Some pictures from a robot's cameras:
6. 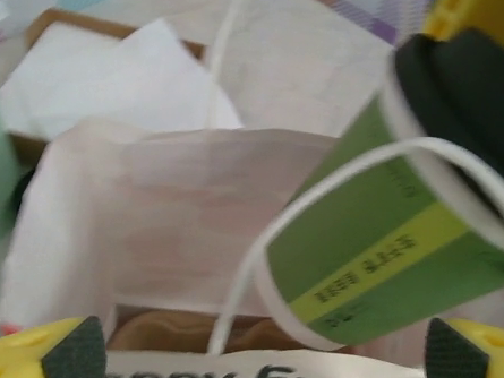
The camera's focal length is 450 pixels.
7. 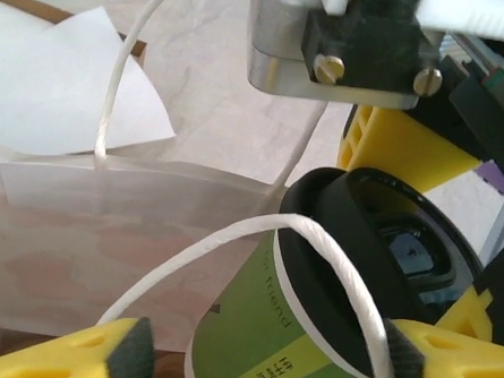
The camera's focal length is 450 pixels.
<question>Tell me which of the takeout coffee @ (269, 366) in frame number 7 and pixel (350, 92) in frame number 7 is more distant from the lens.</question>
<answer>The takeout coffee @ (269, 366) in frame number 7.</answer>
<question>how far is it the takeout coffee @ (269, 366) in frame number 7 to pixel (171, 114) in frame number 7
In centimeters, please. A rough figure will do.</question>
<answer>44 centimeters.</answer>
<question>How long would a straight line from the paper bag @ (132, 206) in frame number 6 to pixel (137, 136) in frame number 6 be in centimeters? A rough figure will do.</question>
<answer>6 centimeters.</answer>
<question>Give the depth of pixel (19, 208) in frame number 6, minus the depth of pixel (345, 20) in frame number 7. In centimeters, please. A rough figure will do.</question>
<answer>35 centimeters.</answer>
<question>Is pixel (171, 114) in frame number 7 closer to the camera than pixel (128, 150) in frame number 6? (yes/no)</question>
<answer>No.</answer>
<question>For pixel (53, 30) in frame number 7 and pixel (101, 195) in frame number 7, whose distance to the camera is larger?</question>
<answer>Pixel (53, 30) in frame number 7.</answer>
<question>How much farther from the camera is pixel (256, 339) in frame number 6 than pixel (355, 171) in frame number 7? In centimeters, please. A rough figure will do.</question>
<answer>21 centimeters.</answer>
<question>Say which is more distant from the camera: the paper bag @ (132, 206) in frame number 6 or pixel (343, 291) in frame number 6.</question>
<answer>The paper bag @ (132, 206) in frame number 6.</answer>
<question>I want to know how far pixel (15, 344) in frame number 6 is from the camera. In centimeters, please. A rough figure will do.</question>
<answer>8 centimeters.</answer>
